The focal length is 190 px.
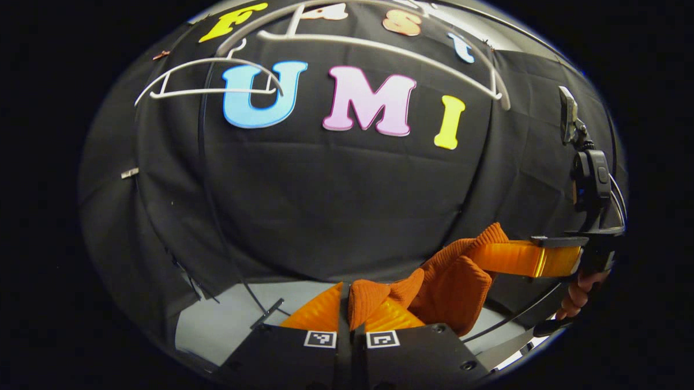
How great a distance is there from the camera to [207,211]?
2.087ft

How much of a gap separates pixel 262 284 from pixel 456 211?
1.160 m

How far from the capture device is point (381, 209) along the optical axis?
0.736 m

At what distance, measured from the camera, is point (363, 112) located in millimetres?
576

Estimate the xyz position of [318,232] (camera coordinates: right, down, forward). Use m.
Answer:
(-0.120, 0.176, 0.743)

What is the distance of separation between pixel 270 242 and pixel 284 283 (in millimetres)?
328

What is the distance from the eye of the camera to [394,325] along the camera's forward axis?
7.1 centimetres

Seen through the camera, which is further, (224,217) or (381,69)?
(224,217)

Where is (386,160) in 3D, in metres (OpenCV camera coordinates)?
(0.143, -0.144, 0.651)

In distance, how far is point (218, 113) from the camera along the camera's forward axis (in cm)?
47.7

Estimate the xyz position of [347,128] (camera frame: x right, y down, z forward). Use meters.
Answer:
(-0.001, -0.254, 0.585)

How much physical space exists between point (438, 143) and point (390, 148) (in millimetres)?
250

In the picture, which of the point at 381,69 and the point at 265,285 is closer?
the point at 381,69

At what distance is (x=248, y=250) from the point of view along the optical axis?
2.420 ft

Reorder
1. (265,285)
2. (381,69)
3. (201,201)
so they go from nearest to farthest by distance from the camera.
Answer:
(381,69), (201,201), (265,285)

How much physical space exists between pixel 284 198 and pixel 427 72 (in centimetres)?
82.4

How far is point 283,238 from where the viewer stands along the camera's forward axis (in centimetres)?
73.1

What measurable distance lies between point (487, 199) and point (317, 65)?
1103 mm

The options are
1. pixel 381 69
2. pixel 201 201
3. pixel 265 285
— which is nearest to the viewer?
pixel 381 69

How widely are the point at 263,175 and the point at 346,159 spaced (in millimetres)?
300

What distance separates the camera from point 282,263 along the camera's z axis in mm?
800

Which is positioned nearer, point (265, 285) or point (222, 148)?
point (222, 148)

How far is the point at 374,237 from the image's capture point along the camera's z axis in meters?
0.788
